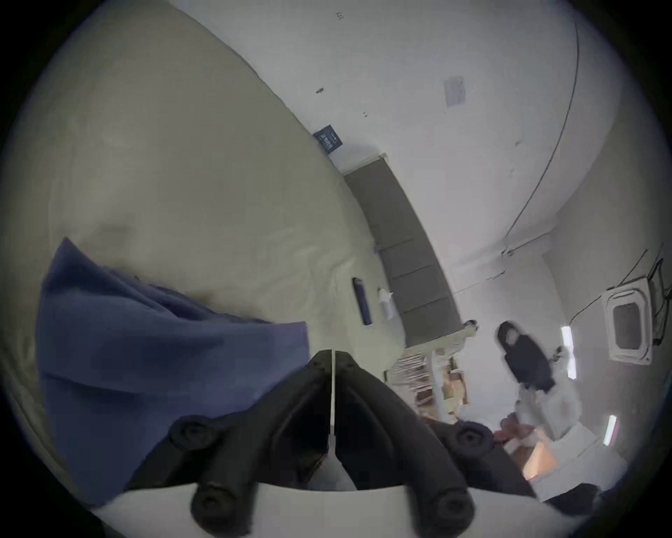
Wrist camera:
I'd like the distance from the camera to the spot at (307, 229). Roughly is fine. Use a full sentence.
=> The range from the camera to the spot at (307, 229) is 17 in.
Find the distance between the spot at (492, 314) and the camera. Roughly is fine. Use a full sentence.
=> Looking through the camera, the spot at (492, 314) is about 151 in away.
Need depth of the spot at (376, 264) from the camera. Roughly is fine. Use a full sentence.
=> The z-distance from the camera to the spot at (376, 264) is 35 in.
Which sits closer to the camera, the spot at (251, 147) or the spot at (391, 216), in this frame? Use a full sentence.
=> Comparing the spot at (251, 147) and the spot at (391, 216), the smaller distance from the camera belongs to the spot at (251, 147).
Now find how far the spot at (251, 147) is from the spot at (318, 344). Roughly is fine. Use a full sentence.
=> The actual distance between the spot at (318, 344) and the spot at (251, 147) is close to 16 in.
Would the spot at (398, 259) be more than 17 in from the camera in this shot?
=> yes
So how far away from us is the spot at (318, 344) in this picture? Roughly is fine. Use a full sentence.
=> The spot at (318, 344) sits 13 in from the camera.
